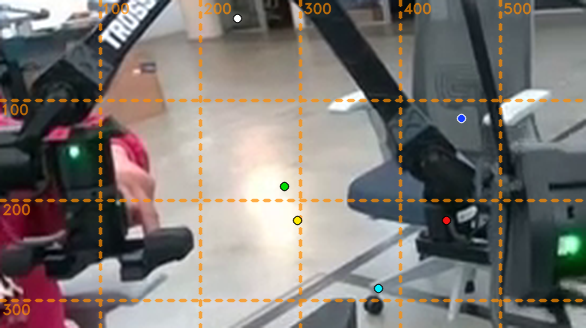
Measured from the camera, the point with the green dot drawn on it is 389 cm away.
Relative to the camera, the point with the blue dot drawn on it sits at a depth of 230 cm.
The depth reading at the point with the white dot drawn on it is 688 cm.
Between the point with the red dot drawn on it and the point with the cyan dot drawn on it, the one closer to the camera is the point with the red dot drawn on it.
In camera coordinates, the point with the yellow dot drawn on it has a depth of 335 cm.
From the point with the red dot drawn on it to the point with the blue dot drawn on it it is 160 cm.
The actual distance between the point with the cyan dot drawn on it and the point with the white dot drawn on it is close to 483 cm.
